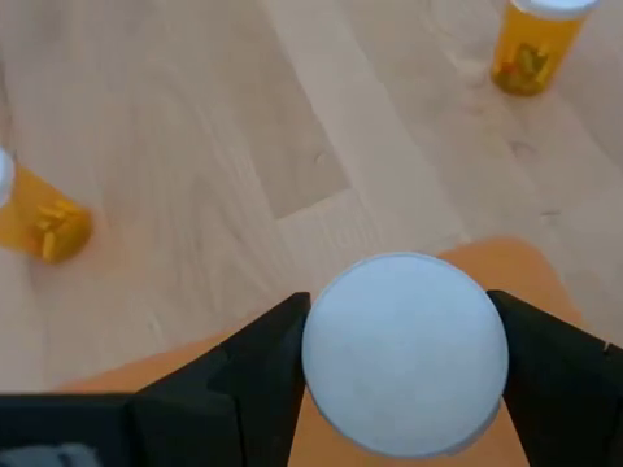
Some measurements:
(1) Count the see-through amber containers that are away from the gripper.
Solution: Two
(2) how far away is the point at 48,383 from the camera in this shot
Give it in mm.
Solution: ~230 millimetres.
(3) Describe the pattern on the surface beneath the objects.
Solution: It has a light wood grain with visible seams between planks.
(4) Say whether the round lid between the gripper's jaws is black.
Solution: No, it's white.
